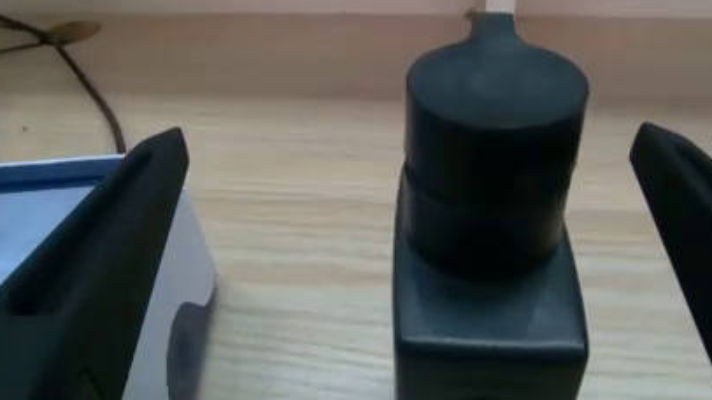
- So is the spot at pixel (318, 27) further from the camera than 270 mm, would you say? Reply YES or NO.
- YES
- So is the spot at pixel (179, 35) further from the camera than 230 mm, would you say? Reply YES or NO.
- YES
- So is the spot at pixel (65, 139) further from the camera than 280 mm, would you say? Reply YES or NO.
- YES
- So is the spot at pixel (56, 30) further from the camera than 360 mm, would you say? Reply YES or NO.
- YES
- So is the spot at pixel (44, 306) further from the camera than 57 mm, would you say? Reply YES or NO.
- YES
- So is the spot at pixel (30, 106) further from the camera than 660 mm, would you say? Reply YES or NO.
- NO
